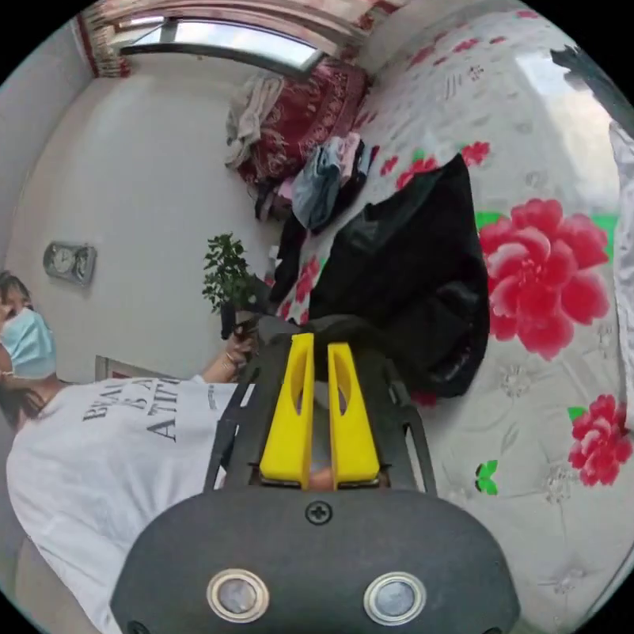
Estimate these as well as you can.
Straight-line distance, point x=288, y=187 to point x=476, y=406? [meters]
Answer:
1.73 m.
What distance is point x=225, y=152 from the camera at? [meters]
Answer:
1.68 m.
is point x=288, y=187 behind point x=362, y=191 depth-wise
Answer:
Yep.
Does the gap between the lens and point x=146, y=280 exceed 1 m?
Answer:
Yep.
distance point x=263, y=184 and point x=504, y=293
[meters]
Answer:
1.90 m.
